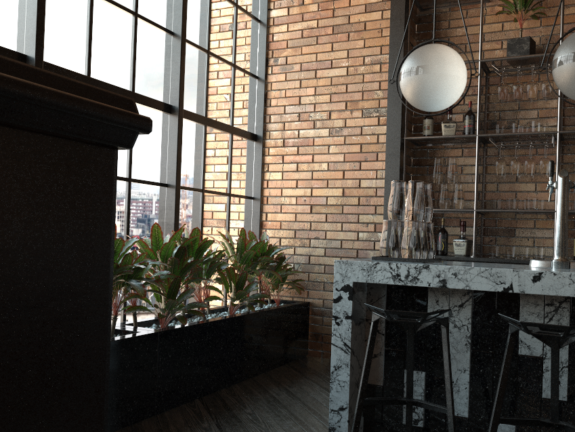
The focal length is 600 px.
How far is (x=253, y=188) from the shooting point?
535cm

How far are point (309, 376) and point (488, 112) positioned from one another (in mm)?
2562

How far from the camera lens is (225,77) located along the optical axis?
4.93 m

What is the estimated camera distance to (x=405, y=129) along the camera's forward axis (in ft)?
15.8

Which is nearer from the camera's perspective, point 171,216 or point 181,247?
point 181,247

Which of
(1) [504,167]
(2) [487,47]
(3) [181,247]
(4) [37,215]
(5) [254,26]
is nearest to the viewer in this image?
(4) [37,215]

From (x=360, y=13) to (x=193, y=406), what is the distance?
11.1 ft

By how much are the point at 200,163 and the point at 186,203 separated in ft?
1.19

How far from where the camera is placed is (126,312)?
10.9ft

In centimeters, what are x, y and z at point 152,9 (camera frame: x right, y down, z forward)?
(-91, -139, 409)

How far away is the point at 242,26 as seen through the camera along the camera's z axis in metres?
5.15

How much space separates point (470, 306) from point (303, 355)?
93.7 inches

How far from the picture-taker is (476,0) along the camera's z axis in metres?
4.94

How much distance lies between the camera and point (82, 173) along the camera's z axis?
0.64m

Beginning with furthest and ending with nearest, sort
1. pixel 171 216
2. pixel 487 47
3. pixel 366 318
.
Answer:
pixel 487 47, pixel 171 216, pixel 366 318

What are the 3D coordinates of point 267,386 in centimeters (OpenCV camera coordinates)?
(-13, 114, 398)

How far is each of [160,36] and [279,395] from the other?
2.54 metres

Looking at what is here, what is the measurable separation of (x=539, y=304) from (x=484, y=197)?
230cm

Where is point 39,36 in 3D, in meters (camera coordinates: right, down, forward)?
(-1.29, -0.93, 3.16)

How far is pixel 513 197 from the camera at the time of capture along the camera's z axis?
4.78 meters

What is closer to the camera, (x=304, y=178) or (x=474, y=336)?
(x=474, y=336)

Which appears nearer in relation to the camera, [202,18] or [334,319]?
[334,319]

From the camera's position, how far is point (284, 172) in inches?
207
